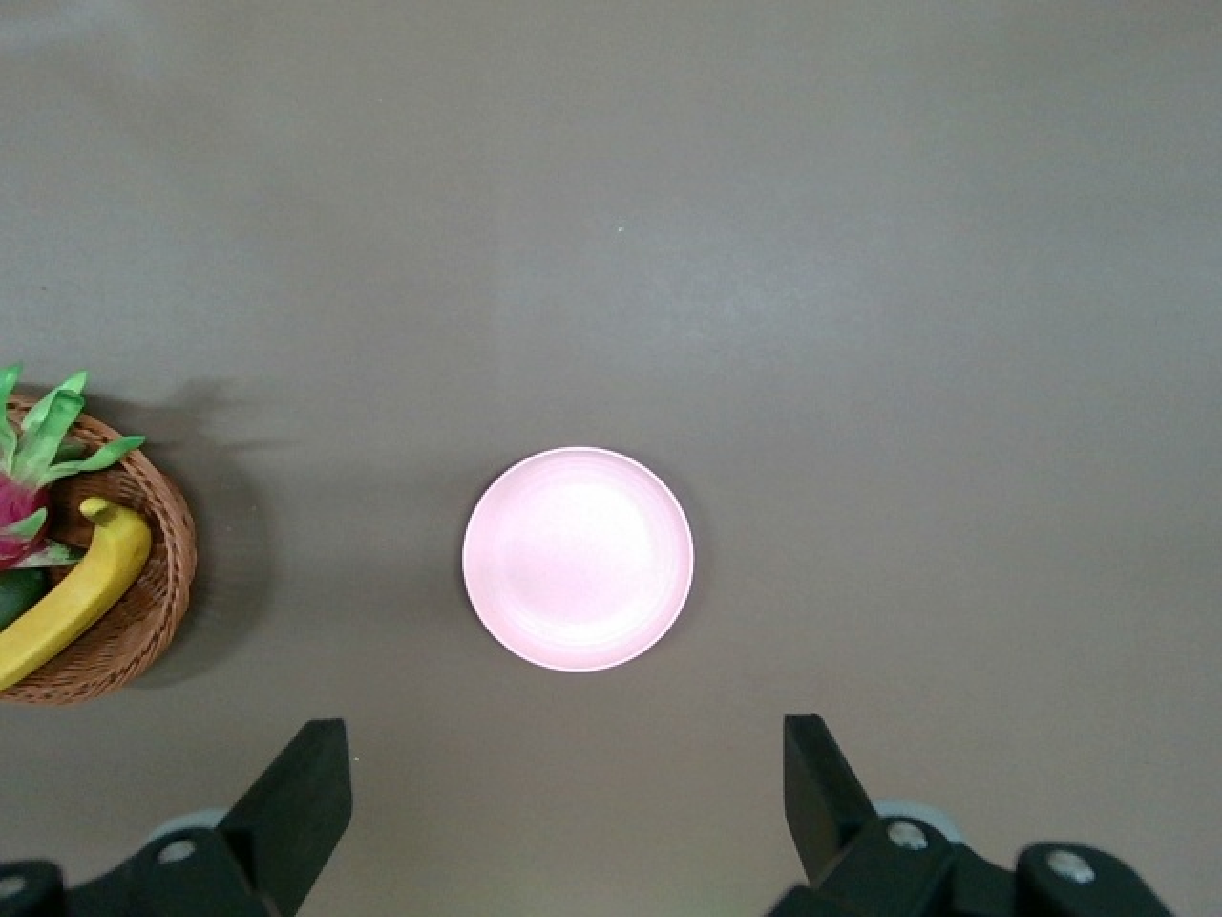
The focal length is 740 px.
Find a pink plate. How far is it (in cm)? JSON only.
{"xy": [579, 558], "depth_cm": 64.7}
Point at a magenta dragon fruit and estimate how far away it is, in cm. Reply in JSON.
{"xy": [41, 453], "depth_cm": 53.8}
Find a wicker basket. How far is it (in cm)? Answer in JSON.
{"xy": [134, 631], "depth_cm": 61.9}
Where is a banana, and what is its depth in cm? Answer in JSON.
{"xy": [117, 554], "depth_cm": 58.5}
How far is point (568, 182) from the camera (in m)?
0.61
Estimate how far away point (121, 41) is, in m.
0.59
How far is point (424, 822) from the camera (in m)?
0.68
